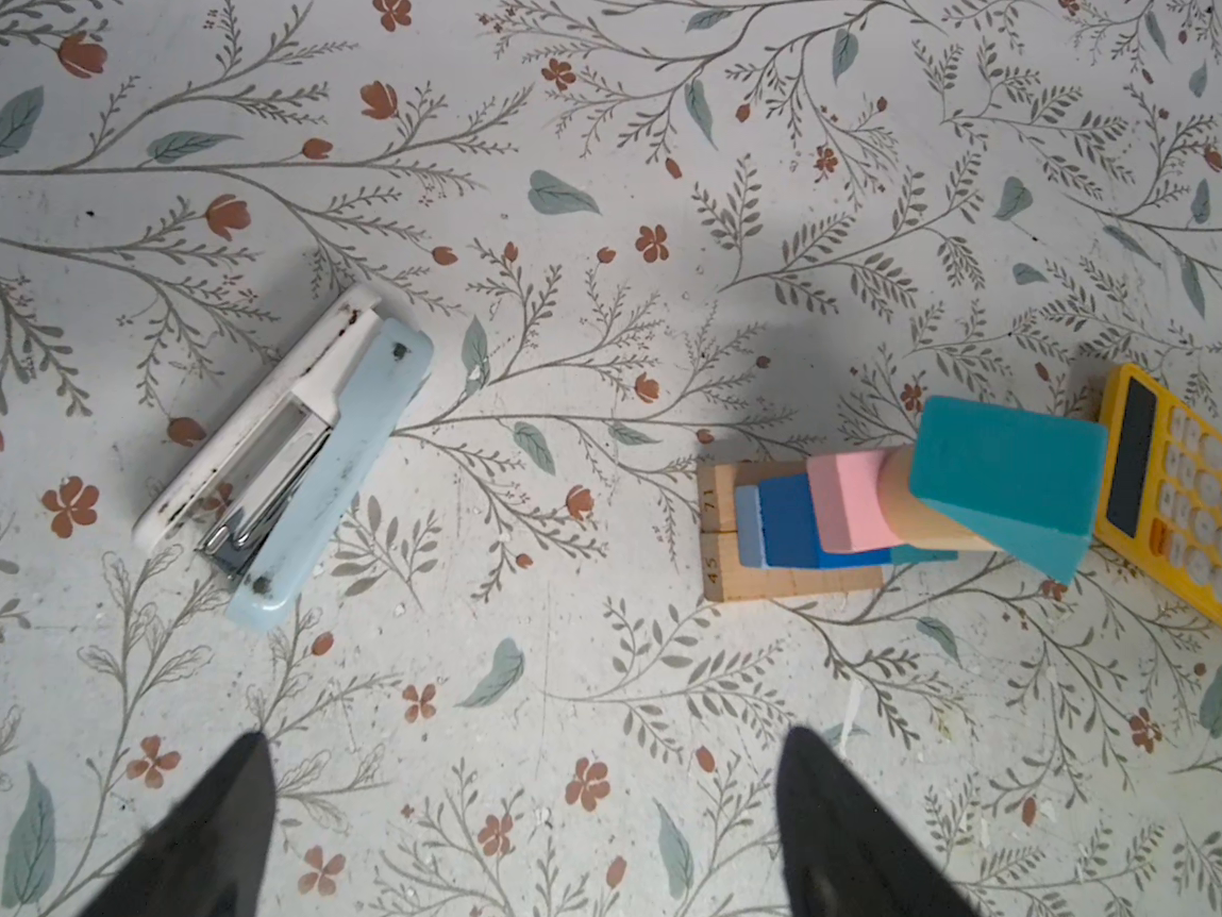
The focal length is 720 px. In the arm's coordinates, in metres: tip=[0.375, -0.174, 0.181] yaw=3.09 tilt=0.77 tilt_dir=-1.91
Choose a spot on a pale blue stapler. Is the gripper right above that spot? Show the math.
Pale blue stapler: pixel (298, 474)
Spot straight below the gripper: (385, 651)
Error right in the picture ≈ -0.032 m
Error up in the picture ≈ 0.052 m
Picture right, in the arm's axes = (cos(yaw), sin(yaw)) = (cos(3.09), sin(3.09)) = (-0.999, 0.052)
Picture up, in the arm's axes = (-sin(yaw), cos(yaw)) = (-0.052, -0.999)
Move = error right · picture right + error up · picture up = -0.032 · (-0.999, 0.052) + 0.052 · (-0.052, -0.999) = (0.029, -0.054) m
Target = tip + move = (0.375, -0.174) + (0.029, -0.054) = (0.404, -0.228) m
Length of the move = √(0.029² + (-0.054)²) = 0.061 m
Lined up (within 0.02 m)? 0.061 ≥ 0.02, so no
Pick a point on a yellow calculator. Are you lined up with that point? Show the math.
Yellow calculator: pixel (1205, 509)
Spot straight below the gripper: (385, 651)
Error right in the picture ≈ 0.402 m
Error up in the picture ≈ 0.052 m
Picture right, in the arm's axes = (cos(yaw), sin(yaw)) = (cos(3.09), sin(3.09)) = (-0.999, 0.052)
Picture up, in the arm's axes = (-sin(yaw), cos(yaw)) = (-0.052, -0.999)
Move = error right · picture right + error up · picture up = 0.402 · (-0.999, 0.052) + 0.052 · (-0.052, -0.999) = (-0.404, -0.031) m
Target = tip + move = (0.375, -0.174) + (-0.404, -0.031) = (-0.029, -0.205) m
Length of the move = √((-0.404)² + (-0.031)²) = 0.405 m
Lined up (within 0.02 m)? 0.405 ≥ 0.02, so no
